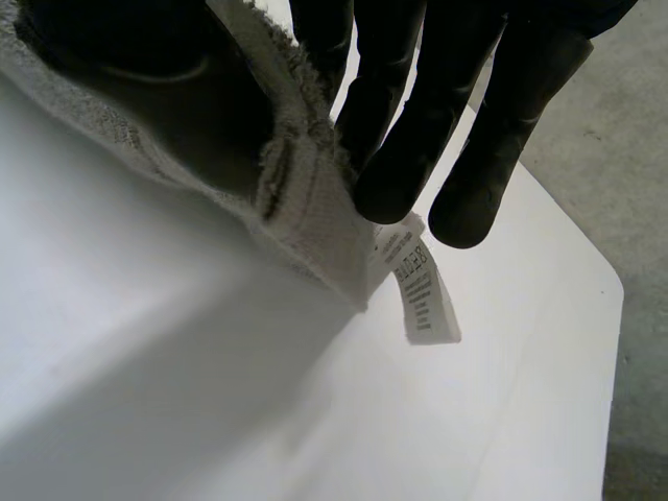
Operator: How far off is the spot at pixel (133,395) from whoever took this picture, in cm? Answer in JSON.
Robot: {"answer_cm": 21.8}
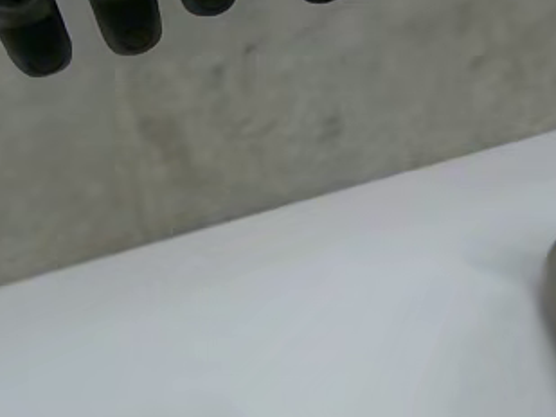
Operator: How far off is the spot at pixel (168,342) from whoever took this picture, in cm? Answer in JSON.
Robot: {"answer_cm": 49.3}
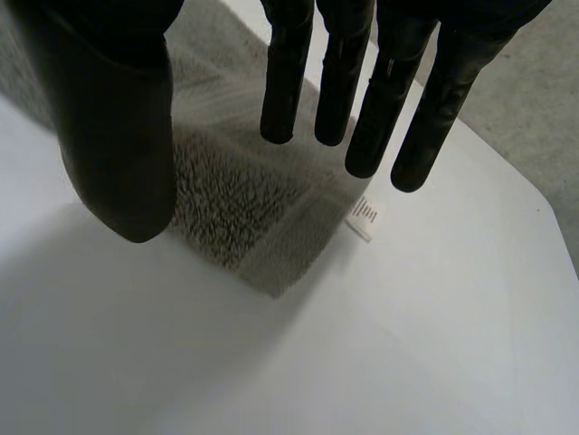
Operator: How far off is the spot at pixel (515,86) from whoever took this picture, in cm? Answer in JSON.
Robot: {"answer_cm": 55.3}
